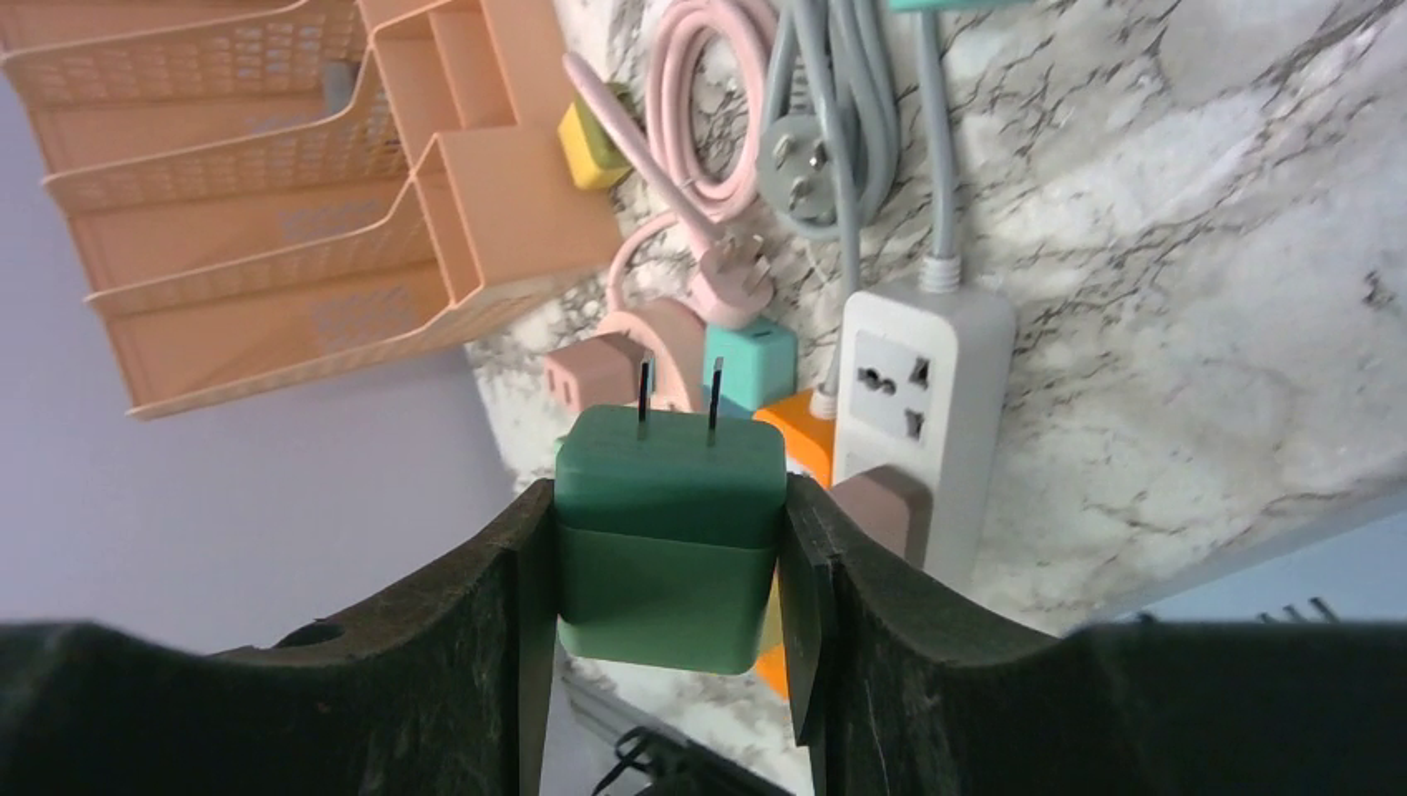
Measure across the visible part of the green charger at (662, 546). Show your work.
Real span ≈ 4.8 cm
Endpoints: (648, 663), (678, 413)
Span in the image = √((678 − 648)² + (663 − 413)²) = 252 px
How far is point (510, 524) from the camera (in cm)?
11.3
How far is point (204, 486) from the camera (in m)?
0.653
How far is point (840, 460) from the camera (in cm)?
27.8
